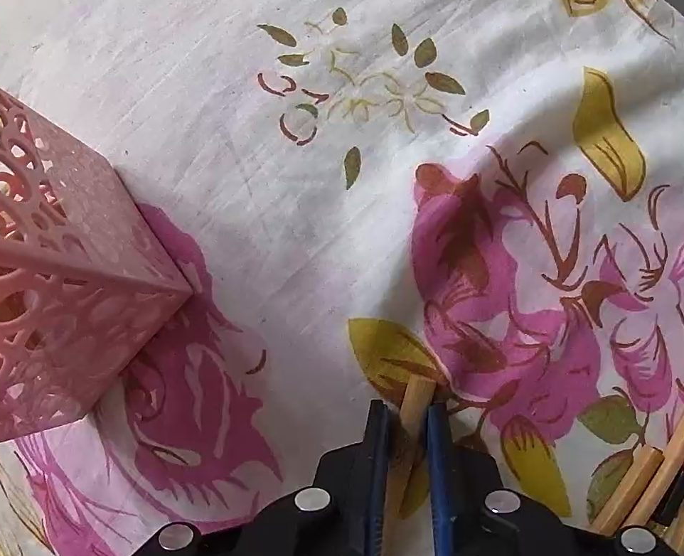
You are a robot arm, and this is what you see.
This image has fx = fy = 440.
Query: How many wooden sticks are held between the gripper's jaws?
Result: There is one wooden stick between the jaws.
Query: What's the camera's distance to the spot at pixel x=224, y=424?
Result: 13.0 centimetres
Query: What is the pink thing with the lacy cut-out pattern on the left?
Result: A pink openwork basket
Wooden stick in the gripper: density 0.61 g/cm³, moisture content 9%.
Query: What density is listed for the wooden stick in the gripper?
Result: 0.61 g/cm³
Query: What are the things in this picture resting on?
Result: They are resting on a white cloth printed with flowers and leaves.
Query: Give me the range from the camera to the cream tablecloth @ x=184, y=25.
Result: 15.0 centimetres
